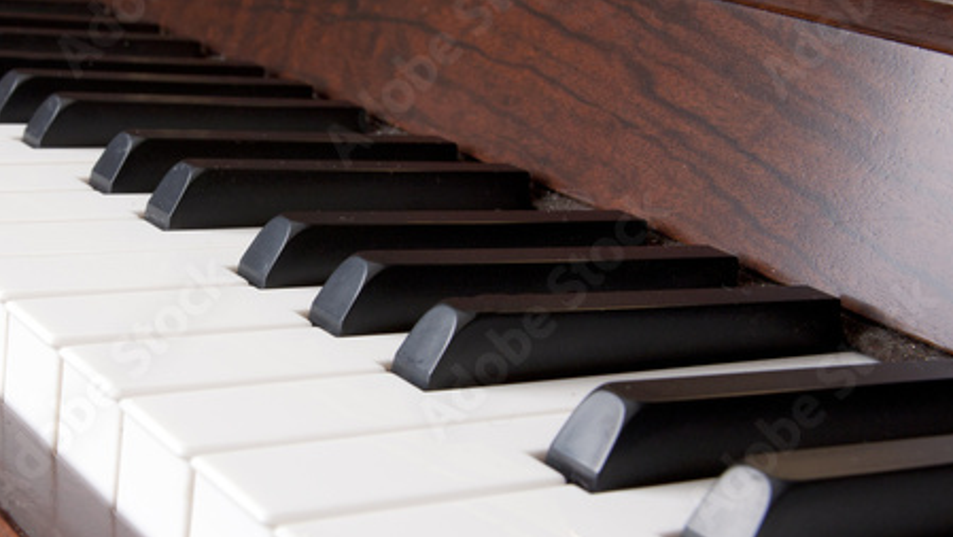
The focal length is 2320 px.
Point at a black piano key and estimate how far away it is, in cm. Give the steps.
Location: (610, 334)
Endpoints: (397, 355), (839, 317)
Apparent size = √((839 − 397)² + (355 − 317)²) = 444 px
Physical size ≈ 8.4 cm
Distance from the camera = focal length × physical size ÷ apparent size = 2320 × 8.4 ÷ 444 = 43.9 cm
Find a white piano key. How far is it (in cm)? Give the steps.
Location: (317, 417)
Endpoints: (126, 461), (852, 353)
Apparent size = √((852 − 126)² + (461 − 353)²) = 734 px
Physical size ≈ 12.5 cm
Distance from the camera = focal length × physical size ÷ apparent size = 2320 × 12.5 ÷ 734 = 39.5 cm
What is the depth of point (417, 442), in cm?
39.1
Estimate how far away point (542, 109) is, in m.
0.560
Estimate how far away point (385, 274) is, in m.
0.452
